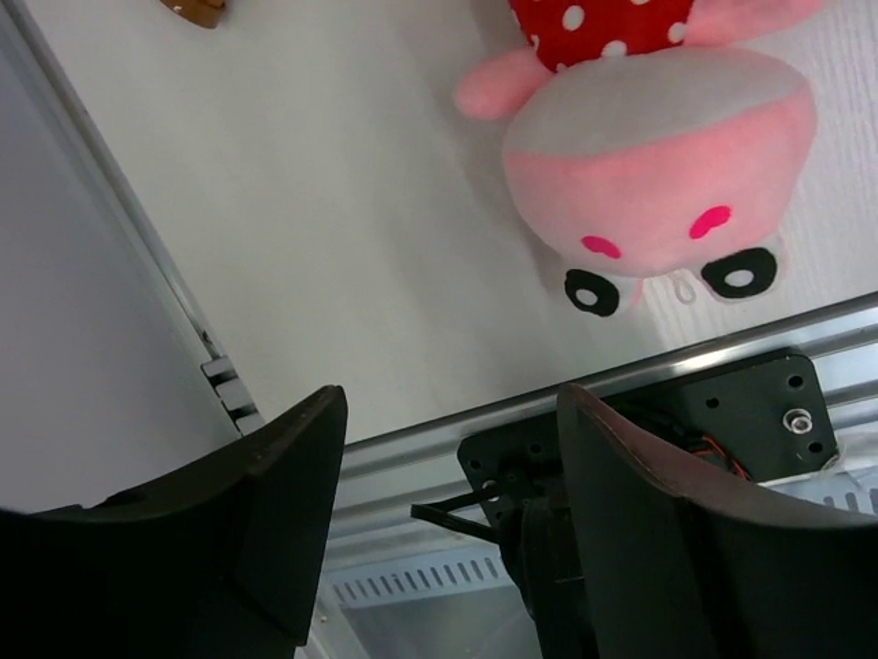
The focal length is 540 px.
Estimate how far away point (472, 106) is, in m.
0.224
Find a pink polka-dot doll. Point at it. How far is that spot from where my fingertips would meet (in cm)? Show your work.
Where the fingertips would meet: at (449, 399), depth ≈ 14.9 cm
Pink polka-dot doll: at (656, 144), depth ≈ 17.3 cm
Ahead = object depth - fingertip depth = 17.3 - 14.9 = 2.4 cm
Right of the fingertips ≈ 6.8 cm
Down from the fingertips ≈ -7.9 cm
Distance = √(ahead² + right² + down²) = √(2.4² + 6.8² + (-7.9)²) = 10.7 cm
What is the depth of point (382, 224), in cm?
30.0
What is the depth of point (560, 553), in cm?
19.5
